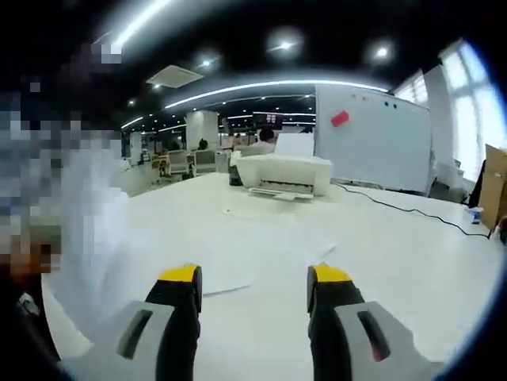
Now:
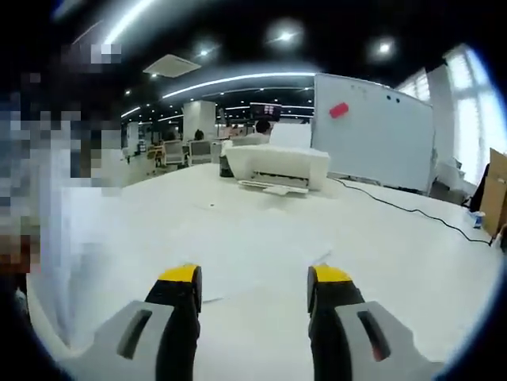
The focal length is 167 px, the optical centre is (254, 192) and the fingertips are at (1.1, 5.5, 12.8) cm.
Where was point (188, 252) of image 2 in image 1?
[198, 254]
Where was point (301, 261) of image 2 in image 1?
[302, 261]
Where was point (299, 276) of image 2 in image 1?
[300, 276]
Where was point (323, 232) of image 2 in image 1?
[328, 232]
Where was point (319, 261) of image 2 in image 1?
[320, 260]
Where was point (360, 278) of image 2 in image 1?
[363, 278]
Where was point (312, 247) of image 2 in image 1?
[315, 246]
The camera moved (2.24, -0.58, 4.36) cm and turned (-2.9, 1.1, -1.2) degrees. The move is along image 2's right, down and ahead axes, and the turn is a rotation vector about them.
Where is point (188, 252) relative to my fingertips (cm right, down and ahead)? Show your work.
Match in image 1: (198, 254)
Lens distortion: too large to triangulate
Estimated depth ≈ 27.4 cm
Right of the camera ≈ -11.8 cm
Down from the camera ≈ 10.7 cm
Offset = (right, down, depth) - fingertips = (-11.8, 10.7, 27.4) - (1.1, 5.5, 12.8) = (-12.9, 5.2, 14.6) cm
Between the fingers? no
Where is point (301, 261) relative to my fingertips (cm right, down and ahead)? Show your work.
Match in image 1: (302, 261)
Lens distortion: small
Without the rotation = (302, 261) rotated by (2.9, -1.1, 1.2) degrees = (296, 252)
Shift in y = 252 - 261 = -9 px, too small to triangulate
Estimated depth ≈ 26.2 cm
Right of the camera ≈ 8.1 cm
Down from the camera ≈ 11.8 cm
Offset = (right, down, depth) - fingertips = (8.1, 11.8, 26.2) - (1.1, 5.5, 12.8) = (7.0, 6.3, 13.4) cm
Between the fingers? no
